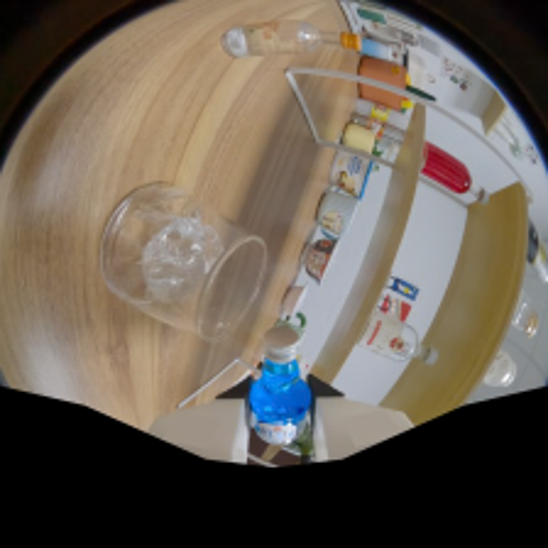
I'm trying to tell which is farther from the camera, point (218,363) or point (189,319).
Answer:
Point (218,363)
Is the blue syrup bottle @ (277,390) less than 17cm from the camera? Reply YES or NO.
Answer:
YES
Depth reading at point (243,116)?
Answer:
15.1cm
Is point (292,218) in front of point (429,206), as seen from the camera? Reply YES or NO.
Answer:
YES
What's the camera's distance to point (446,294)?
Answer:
27.7cm
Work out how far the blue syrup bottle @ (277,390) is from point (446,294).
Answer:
34.8cm
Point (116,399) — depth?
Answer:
13.2cm
